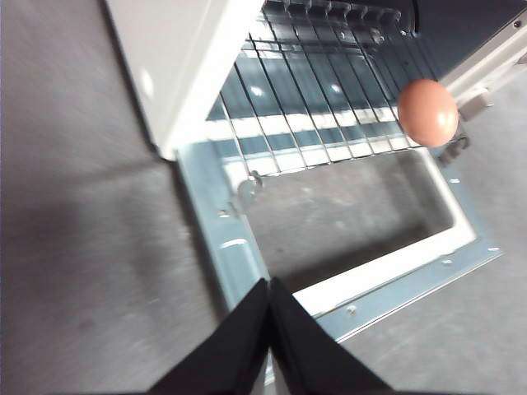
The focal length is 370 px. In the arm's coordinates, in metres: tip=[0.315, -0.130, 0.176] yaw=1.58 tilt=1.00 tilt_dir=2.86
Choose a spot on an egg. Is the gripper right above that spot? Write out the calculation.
Egg: pixel (429, 118)
Spot straight below the gripper: (173, 364)
Offset right in the picture ≈ 0.185 m
Offset up in the picture ≈ 0.207 m
Picture right, in the arm's axes = (cos(yaw), sin(yaw)) = (cos(1.58), sin(1.58)) = (-0.009, 1.000)
Picture up, in the arm's axes = (-sin(yaw), cos(yaw)) = (-1.000, -0.009)
Move = offset right × picture right + offset up × picture up = 0.185 × (-0.009, 1.000) + 0.207 × (-1.000, -0.009) = (-0.209, 0.183) m
New position = tip + move = (0.315, -0.130) + (-0.209, 0.183) = (0.106, 0.053) m
Distance to move = √((-0.209)² + 0.183²) = 0.278 m
Lined up (within 0.02 m)? 0.278 ≥ 0.02, so no
